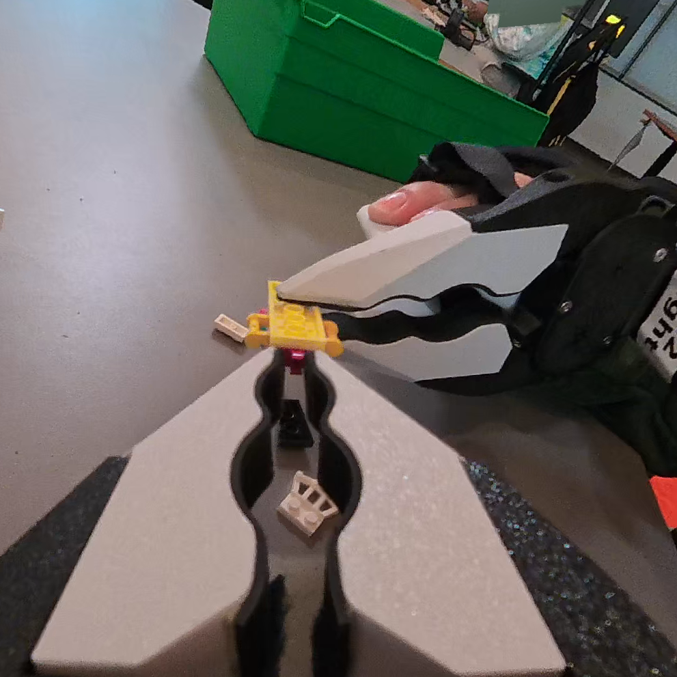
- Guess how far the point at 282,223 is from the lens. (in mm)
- around 385 mm
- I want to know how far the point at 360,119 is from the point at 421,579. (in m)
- around 0.479 m
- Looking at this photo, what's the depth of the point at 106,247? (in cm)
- around 27.0 cm
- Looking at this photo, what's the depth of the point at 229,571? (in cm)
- around 7.1 cm
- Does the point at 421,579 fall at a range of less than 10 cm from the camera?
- yes
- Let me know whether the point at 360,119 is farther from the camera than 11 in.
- yes
